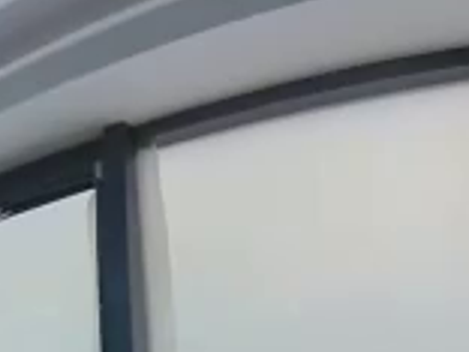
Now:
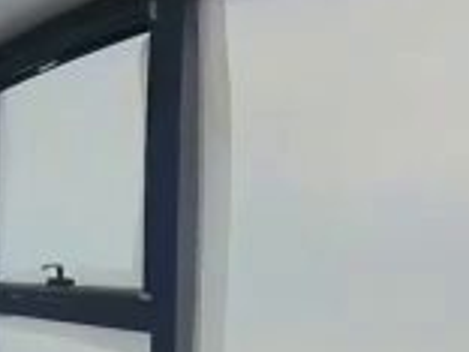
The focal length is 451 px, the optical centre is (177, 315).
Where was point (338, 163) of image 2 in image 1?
[264, 294]
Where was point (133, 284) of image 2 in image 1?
out of view
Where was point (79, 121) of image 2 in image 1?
[32, 267]
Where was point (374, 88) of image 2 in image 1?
[287, 230]
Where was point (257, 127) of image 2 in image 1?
[193, 268]
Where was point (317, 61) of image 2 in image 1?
[239, 210]
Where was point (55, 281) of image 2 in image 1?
out of view
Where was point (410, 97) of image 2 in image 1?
[317, 235]
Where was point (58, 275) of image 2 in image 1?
out of view
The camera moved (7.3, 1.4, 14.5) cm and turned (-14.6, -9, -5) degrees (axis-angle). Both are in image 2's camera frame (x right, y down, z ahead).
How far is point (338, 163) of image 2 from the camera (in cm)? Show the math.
In image 1: (264, 294)
Lens distortion: too large to triangulate
Depth by eye ≈ 90.8 cm
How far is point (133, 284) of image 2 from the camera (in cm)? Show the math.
In image 1: out of view, so can't triangulate
Depth by eye ≈ 121.7 cm
